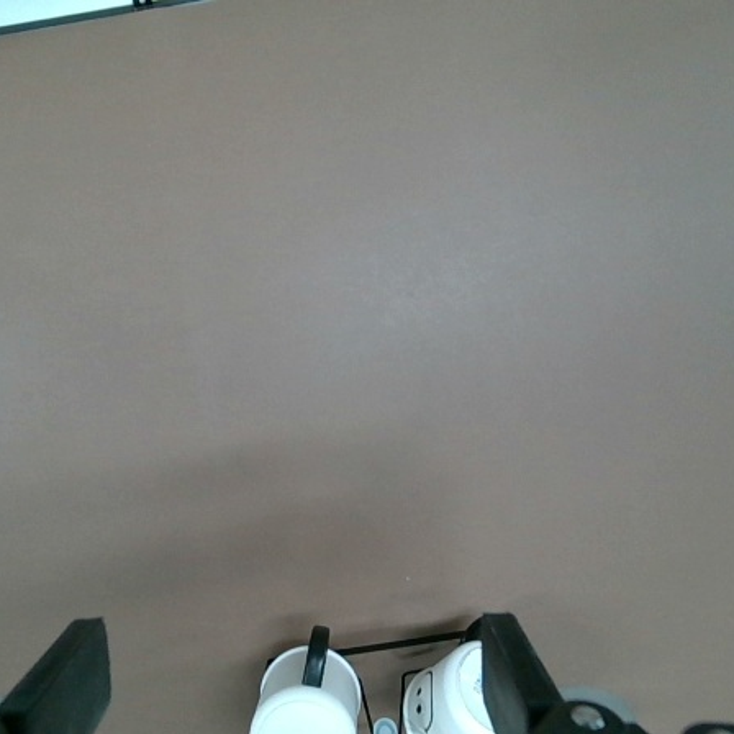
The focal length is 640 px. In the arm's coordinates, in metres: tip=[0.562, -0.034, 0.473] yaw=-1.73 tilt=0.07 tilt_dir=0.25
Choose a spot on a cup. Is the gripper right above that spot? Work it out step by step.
Cup: at (303, 728)
Where the gripper would land: (337, 431)
Offset right in the picture ~ -0.027 m
Offset up in the picture ~ -0.229 m
Picture right, in the arm's axes = (cos(yaw), sin(yaw)) = (cos(-1.73), sin(-1.73)) = (-0.159, -0.987)
Picture up, in the arm's axes = (-sin(yaw), cos(yaw)) = (0.987, -0.159)
Move = offset right * picture right + offset up * picture up = -0.027 * (-0.159, -0.987) + (-0.229) * (0.987, -0.159) = (-0.222, 0.063) m
Target = tip + move = (0.562, -0.034) + (-0.222, 0.063) = (0.340, 0.029) m
Length of the move = sqrt((-0.222)**2 + 0.063**2) = 0.231 m
Lined up (within 0.02 m)? 0.231 >= 0.02, so no
